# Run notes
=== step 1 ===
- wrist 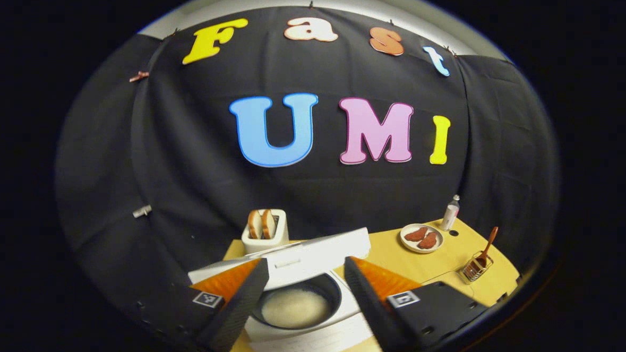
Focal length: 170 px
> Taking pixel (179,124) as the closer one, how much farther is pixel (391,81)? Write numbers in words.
Eight centimetres.
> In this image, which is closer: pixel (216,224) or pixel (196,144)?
Pixel (196,144).
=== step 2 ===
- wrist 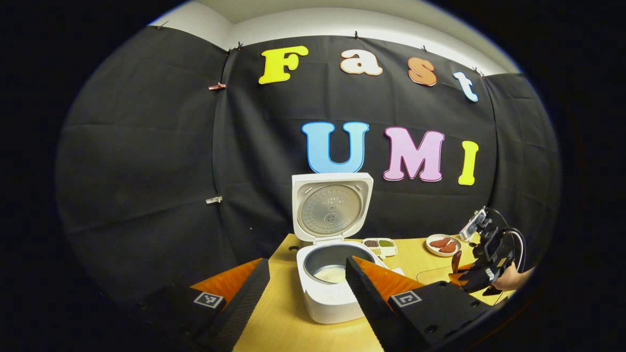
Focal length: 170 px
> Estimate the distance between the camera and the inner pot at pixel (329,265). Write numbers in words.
Fifty-one centimetres.
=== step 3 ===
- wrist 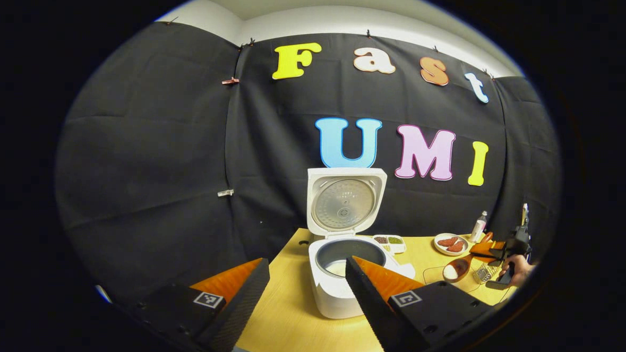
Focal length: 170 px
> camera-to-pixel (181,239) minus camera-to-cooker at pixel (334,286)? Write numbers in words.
Twenty-six centimetres.
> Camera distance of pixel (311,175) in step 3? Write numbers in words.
Forty-five centimetres.
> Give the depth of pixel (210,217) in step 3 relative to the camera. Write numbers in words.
Seventy-three centimetres.
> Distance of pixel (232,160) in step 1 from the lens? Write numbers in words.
Fifty-nine centimetres.
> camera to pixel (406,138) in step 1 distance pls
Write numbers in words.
Sixty-two centimetres.
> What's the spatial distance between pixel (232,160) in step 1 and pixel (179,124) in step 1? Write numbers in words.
Twenty-nine centimetres.
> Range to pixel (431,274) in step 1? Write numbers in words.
Thirty-seven centimetres.
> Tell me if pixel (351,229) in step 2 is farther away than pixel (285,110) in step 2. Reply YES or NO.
NO.
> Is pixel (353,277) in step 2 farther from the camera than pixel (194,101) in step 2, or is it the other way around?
Pixel (194,101) in step 2.
